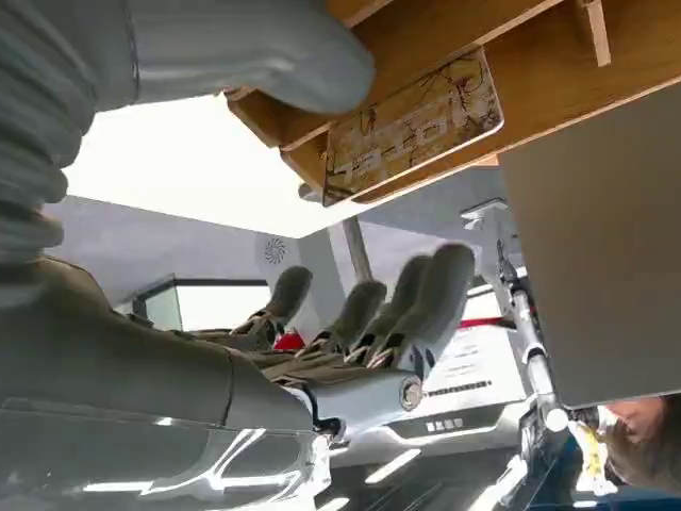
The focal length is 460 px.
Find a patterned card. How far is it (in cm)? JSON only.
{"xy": [415, 121], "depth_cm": 13.0}
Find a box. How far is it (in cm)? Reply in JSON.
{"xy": [670, 234], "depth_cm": 24.8}
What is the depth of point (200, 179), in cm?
43.6
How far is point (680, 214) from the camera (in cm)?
24.9
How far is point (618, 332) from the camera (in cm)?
24.5
